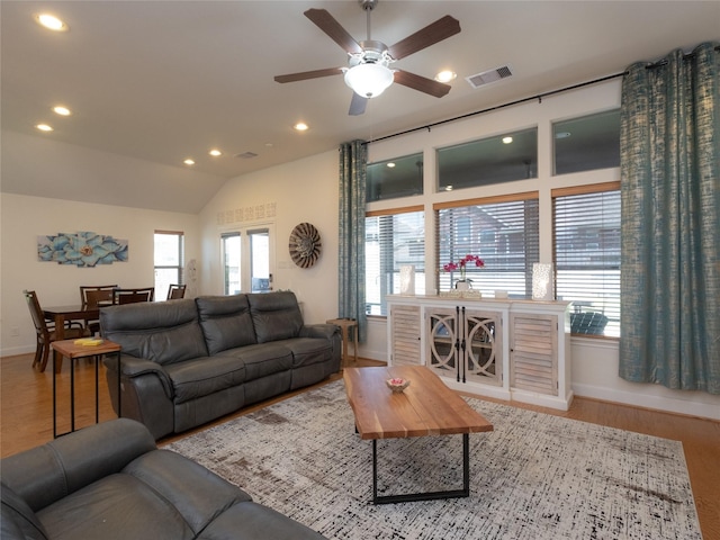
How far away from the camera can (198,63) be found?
3057mm

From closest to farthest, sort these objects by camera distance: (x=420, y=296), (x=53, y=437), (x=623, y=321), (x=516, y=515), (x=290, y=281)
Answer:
(x=516, y=515) < (x=53, y=437) < (x=623, y=321) < (x=420, y=296) < (x=290, y=281)

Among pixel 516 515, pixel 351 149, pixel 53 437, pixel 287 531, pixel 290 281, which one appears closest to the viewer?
pixel 287 531

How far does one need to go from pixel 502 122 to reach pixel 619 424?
314 cm

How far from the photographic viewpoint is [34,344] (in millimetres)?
5637

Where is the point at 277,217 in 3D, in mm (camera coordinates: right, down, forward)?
(-1437, -909, 6172)

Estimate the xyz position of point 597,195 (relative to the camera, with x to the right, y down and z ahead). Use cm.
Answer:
(236, -74, 352)

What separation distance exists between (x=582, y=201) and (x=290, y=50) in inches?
122

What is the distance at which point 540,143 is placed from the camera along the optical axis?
3.72 metres

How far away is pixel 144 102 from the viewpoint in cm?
380

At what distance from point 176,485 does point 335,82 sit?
3340mm

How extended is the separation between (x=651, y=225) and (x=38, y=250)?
26.5ft

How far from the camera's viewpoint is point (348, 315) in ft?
16.6

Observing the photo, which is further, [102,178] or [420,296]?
[102,178]

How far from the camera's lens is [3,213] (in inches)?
211

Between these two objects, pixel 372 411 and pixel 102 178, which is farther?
pixel 102 178

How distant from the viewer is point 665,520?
1775mm

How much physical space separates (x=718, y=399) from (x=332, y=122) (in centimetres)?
462

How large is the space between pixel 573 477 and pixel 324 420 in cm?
178

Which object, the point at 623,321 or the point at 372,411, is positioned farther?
the point at 623,321

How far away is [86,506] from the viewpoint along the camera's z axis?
1.25 meters

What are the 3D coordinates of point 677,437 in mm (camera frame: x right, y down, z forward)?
(2386, 1254, 2666)

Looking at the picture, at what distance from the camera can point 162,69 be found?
124 inches
